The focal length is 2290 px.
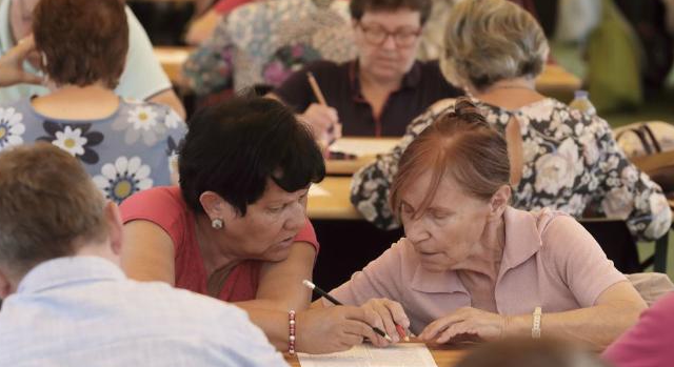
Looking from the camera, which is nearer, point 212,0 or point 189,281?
point 189,281

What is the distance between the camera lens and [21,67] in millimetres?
6255

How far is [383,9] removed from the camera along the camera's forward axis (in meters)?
7.60

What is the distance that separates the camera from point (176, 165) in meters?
6.00

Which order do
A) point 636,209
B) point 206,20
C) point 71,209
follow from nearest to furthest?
point 71,209, point 636,209, point 206,20

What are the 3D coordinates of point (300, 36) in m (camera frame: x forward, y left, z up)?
(8.85, 0.14, 0.57)

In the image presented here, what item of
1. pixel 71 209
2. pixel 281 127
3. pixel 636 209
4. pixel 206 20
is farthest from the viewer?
pixel 206 20

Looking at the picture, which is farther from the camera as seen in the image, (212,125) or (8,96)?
(8,96)

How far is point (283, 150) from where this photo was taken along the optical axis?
4.28 metres

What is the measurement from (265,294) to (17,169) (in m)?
1.47

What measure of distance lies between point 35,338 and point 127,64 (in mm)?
4359

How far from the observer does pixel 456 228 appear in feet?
14.7

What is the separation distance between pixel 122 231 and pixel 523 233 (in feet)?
4.55

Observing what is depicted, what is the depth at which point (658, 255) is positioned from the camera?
7098mm

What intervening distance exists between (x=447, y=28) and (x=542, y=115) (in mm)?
513

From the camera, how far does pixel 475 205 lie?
4.46 metres

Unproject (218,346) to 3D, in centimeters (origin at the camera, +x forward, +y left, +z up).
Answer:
(297, 15, -21)

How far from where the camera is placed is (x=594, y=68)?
49.0ft

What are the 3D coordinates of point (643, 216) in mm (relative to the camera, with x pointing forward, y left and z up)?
(6220, -834, -89)

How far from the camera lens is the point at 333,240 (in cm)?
717

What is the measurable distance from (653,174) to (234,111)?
292 centimetres

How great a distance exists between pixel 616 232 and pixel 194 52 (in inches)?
137

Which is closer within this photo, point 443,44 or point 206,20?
point 443,44
